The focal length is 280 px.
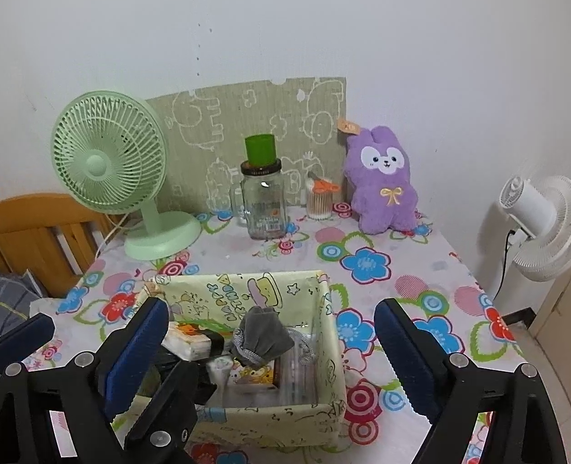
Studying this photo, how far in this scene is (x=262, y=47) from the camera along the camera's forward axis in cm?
47.1

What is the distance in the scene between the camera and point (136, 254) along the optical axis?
49.6 centimetres

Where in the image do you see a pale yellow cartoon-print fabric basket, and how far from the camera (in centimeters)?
(273, 418), 15.8 centimeters

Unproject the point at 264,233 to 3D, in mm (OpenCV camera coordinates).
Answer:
(-39, 3, 514)

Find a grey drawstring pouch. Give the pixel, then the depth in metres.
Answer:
(262, 341), 0.241 metres

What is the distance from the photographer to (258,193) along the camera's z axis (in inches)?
18.79

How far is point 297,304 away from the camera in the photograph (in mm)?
300

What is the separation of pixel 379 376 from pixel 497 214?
0.718m

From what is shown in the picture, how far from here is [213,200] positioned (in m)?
0.641

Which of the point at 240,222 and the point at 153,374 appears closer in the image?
the point at 153,374

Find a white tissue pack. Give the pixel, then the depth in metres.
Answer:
(189, 343), 0.228 metres

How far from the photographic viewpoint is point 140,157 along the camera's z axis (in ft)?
1.185

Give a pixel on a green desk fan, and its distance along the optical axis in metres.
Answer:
[109,168], 0.353 metres

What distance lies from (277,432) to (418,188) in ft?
2.050

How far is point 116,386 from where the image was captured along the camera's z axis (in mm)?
64

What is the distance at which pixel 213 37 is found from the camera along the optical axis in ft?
1.486

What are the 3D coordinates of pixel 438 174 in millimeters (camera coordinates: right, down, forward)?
(384, -141, 618)

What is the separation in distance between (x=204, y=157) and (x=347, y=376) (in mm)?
513

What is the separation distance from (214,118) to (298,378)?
0.511 meters

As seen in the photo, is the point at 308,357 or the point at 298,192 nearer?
the point at 308,357

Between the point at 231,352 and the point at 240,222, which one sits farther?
the point at 240,222

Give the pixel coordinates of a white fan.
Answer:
(546, 227)

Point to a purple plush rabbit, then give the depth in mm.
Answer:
(382, 182), 496 mm
